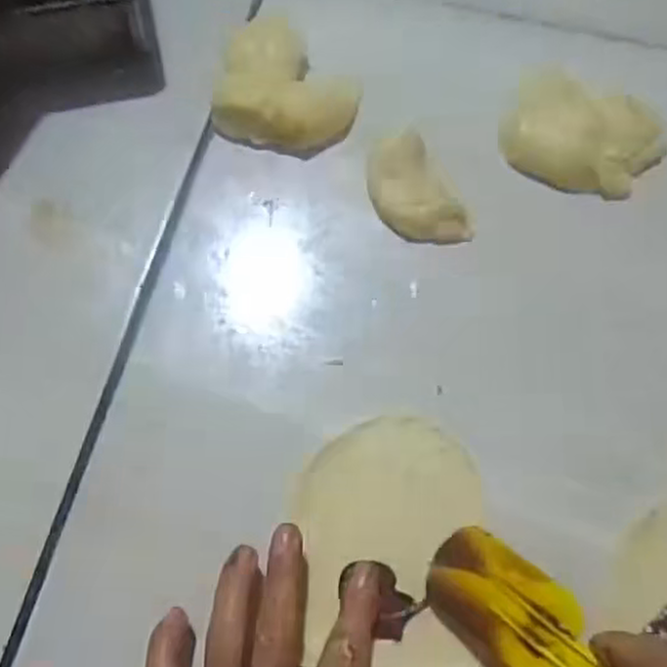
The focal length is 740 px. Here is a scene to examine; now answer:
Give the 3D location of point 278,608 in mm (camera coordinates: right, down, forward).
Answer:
(-25, 125, 339)

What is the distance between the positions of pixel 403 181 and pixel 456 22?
13.5 centimetres

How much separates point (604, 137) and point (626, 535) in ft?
0.73

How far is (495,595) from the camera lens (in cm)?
33.7

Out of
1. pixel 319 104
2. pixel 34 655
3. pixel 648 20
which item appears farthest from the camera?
pixel 648 20

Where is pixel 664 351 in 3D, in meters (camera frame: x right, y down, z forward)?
(0.183, 0.010, 0.414)

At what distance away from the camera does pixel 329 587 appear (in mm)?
366

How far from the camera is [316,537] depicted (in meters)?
0.38

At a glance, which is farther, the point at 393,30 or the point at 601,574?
the point at 393,30

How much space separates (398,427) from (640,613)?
0.15 metres

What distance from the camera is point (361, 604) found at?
35.1 cm

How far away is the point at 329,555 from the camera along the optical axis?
14.65 inches

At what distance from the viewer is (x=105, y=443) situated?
0.39m

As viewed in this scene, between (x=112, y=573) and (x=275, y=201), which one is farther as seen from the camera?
(x=275, y=201)

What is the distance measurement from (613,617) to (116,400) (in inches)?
10.83

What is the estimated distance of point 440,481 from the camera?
1.261ft

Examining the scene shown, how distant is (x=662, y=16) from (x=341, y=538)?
38.4 cm

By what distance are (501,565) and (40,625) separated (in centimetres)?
22.5

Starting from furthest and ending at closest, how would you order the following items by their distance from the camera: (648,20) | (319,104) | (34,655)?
(648,20), (319,104), (34,655)

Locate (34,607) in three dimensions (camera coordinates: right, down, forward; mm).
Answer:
(-148, 135, 365)

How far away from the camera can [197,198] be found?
43.1 cm

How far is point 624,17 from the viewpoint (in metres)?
0.47

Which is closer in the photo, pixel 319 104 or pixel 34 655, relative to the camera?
pixel 34 655
